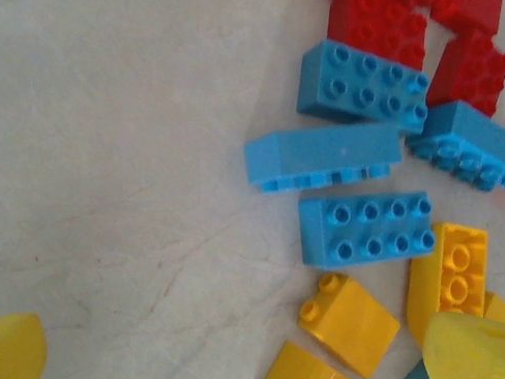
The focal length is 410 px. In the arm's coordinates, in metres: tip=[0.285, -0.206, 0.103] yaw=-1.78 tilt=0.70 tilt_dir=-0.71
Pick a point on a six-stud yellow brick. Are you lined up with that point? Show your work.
Six-stud yellow brick: at (447, 278)
Where the gripper would land, going straight down: (157, 291)
Error right in the image ~ 0.141 m
Error up in the image ~ 0.000 m
Image right, in the arm's axes = (cos(yaw), sin(yaw)) = (cos(-1.78), sin(-1.78)) = (-0.208, -0.978)
Image up, in the arm's axes = (-sin(yaw), cos(yaw)) = (0.978, -0.208)
Move = error right * image right + error up * image up = 0.141 * (-0.208, -0.978) + 0.000 * (0.978, -0.208) = (-0.029, -0.138) m
Target = tip + move = (0.285, -0.206) + (-0.029, -0.138) = (0.256, -0.344) m
Distance to move = sqrt((-0.029)**2 + (-0.138)**2) = 0.141 m
Lined up (within 0.02 m)? 0.141 >= 0.02, so no
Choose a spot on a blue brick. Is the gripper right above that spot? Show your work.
Blue brick: at (463, 143)
Where the gripper would land, going straight down: (157, 291)
Error right in the image ~ 0.143 m
Error up in the image ~ 0.067 m
Image right, in the arm's axes = (cos(yaw), sin(yaw)) = (cos(-1.78), sin(-1.78)) = (-0.208, -0.978)
Image up, in the arm's axes = (-sin(yaw), cos(yaw)) = (0.978, -0.208)
Move = error right * image right + error up * image up = 0.143 * (-0.208, -0.978) + 0.067 * (0.978, -0.208) = (0.036, -0.154) m
Target = tip + move = (0.285, -0.206) + (0.036, -0.154) = (0.321, -0.360) m
Distance to move = sqrt(0.036**2 + (-0.154)**2) = 0.158 m
Lined up (within 0.02 m)? 0.158 >= 0.02, so no
